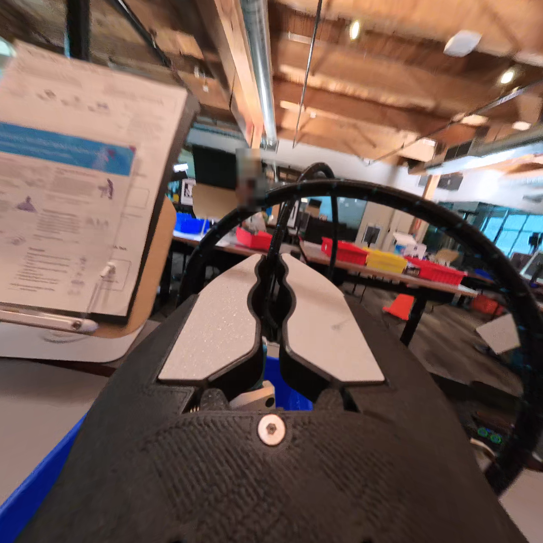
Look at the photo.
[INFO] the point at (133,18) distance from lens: 3.06 meters.
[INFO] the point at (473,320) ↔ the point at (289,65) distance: 5.00 meters.
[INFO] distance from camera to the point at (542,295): 2.41 meters.
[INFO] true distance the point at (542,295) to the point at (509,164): 4.24 meters.
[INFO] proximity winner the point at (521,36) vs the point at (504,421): The point at (504,421).
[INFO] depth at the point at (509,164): 4.91 meters.
